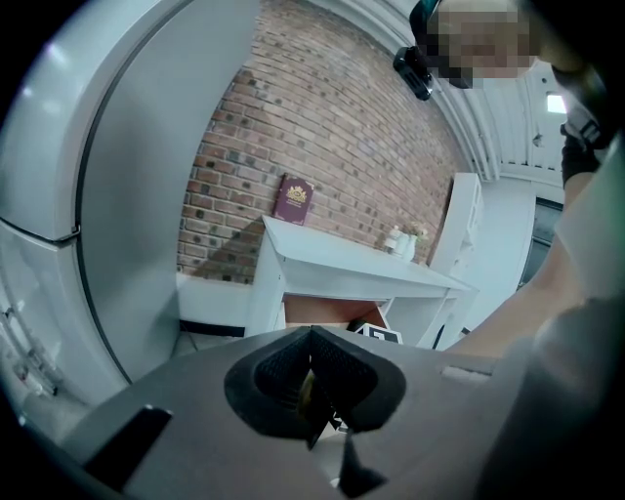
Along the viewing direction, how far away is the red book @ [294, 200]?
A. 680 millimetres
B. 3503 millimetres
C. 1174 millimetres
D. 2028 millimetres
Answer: A.
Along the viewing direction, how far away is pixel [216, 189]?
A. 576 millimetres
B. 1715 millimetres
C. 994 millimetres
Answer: A.
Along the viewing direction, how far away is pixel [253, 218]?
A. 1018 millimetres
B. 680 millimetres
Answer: B.
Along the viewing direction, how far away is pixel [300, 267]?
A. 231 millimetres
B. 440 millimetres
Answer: A.
